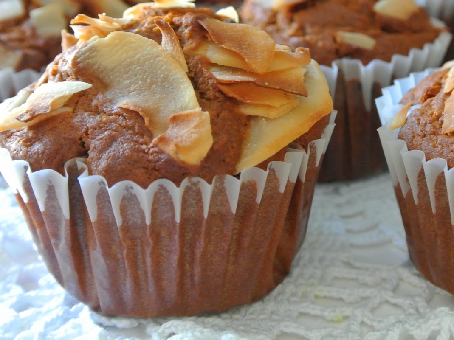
> Between the fluted paper liner @ (x=361, y=110) and the pale coconut slice @ (x=134, y=92), which is further from where the shot was taken? Reply in plain English.
The fluted paper liner.
> Determine whether the muffin @ (x=348, y=42) is positioned at a distance of less than 200 mm from the camera.
no
> which one is more distant point (x=267, y=90) or point (x=341, y=197)
Reply in plain English.
It's point (x=341, y=197).
> how far the muffin @ (x=348, y=42) from the pale coconut slice @ (x=134, y=92)
(in millimeters) Reply in plain English.
~80 mm
> What is the distance between the camera and point (x=147, y=16) (millimeters)? Reply in plain English.
Its depth is about 251 mm.
> what is distance between the fluted paper liner @ (x=361, y=110) and point (x=341, y=197)
(in millimeters) Reply in plain English.
27 mm
